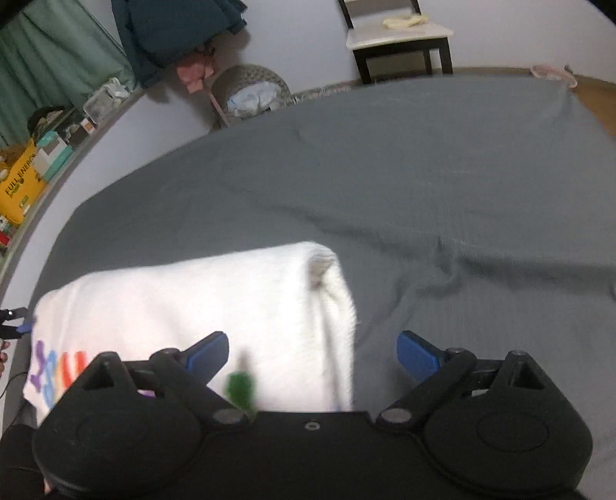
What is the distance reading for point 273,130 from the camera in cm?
42.2

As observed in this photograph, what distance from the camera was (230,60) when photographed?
4.165 feet

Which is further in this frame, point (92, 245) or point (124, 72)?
point (124, 72)

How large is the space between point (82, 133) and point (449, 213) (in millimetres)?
1587

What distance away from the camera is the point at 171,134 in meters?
1.277

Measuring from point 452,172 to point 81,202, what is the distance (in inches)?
45.61

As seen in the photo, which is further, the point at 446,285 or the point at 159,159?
the point at 159,159

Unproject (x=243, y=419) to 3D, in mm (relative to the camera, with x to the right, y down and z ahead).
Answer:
(-15, 34, 55)

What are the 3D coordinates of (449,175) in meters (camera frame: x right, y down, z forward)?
(0.144, -0.092, 0.260)

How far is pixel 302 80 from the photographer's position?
1.387 meters

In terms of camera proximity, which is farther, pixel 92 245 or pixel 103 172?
pixel 103 172

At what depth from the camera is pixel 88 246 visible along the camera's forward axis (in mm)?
509

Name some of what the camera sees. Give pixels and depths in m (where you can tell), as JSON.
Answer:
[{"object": "chair", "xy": [396, 37], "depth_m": 0.770}, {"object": "woven basket", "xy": [250, 90], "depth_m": 1.226}, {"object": "white sweater", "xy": [216, 307]}, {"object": "shelf", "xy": [56, 182]}, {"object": "grey bed", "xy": [423, 184], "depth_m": 0.262}]

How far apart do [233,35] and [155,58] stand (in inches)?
16.64

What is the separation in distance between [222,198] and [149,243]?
0.140 meters

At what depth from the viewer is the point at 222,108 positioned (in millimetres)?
1385

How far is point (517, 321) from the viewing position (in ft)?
0.563

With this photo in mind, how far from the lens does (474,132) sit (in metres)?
0.284
